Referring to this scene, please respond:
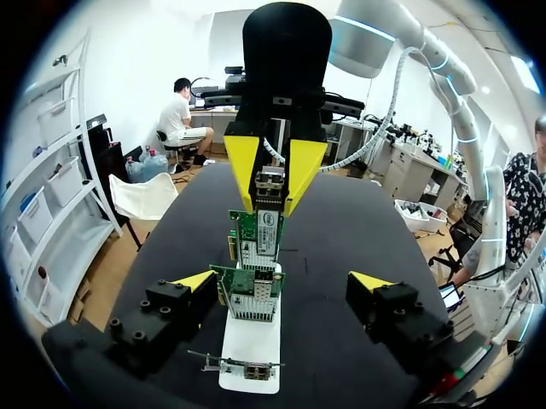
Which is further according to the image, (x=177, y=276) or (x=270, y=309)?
(x=177, y=276)

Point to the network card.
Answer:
(260, 239)

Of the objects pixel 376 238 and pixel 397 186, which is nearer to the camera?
pixel 376 238

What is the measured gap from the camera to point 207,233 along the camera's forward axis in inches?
14.29

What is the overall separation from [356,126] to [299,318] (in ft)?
8.089

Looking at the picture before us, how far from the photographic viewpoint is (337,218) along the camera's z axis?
452mm

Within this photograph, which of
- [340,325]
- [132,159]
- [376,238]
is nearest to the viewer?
[340,325]

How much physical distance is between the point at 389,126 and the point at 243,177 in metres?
2.180

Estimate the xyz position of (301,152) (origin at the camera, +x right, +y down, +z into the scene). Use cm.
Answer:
(1.5, -4.1, 12.8)

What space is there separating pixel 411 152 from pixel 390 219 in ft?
5.242

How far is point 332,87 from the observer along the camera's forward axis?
2.208m

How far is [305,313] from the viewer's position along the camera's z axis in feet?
0.823

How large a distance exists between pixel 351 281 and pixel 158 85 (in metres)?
2.974

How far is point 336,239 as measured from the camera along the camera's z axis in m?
0.392

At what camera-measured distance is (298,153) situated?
0.127 meters

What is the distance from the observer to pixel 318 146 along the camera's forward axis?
0.431ft

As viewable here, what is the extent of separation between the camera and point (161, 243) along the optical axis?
0.317m

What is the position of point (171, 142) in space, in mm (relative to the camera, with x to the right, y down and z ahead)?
(-1287, -768, 1707)
